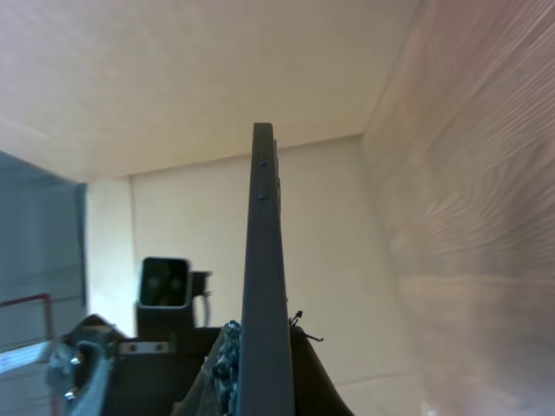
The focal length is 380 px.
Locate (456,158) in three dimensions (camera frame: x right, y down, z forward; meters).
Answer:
(0.237, -0.065, 0.497)

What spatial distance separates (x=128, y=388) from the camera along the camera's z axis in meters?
0.280

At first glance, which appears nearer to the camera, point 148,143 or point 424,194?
point 424,194

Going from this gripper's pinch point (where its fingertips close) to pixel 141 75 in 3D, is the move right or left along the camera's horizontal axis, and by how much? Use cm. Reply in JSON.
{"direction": "left", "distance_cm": 19.7}

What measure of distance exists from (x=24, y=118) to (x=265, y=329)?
668mm

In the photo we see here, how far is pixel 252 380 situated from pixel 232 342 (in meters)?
0.017

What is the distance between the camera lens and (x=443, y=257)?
0.608m

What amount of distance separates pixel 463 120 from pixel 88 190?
81.4 cm

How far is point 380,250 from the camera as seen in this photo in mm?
1007

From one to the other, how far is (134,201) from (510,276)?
78.7 centimetres

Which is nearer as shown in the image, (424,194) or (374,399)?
(424,194)

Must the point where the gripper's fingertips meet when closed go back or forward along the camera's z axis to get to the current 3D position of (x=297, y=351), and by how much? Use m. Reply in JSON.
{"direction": "back", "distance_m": 0.020}

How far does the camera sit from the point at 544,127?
330 millimetres

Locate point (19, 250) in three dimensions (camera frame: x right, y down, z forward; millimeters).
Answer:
(-1475, 241, 2119)

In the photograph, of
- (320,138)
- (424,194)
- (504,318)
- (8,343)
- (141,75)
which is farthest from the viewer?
(8,343)

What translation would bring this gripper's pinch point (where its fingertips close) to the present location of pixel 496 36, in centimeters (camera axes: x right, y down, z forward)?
(21.7, -20.4, 27.2)

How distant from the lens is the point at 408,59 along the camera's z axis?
57.9 centimetres

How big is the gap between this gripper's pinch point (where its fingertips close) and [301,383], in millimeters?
32

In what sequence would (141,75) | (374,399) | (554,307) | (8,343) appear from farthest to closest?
(8,343) → (374,399) → (141,75) → (554,307)

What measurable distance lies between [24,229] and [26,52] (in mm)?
2051

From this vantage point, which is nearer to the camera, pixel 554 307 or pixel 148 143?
pixel 554 307

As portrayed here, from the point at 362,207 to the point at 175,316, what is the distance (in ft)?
2.581

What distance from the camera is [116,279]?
885 millimetres

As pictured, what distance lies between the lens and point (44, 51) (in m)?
0.459

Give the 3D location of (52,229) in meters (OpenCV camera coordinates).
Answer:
(-1.296, 0.123, 2.144)

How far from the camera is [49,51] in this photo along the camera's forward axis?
18.13 inches

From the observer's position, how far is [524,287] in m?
0.407
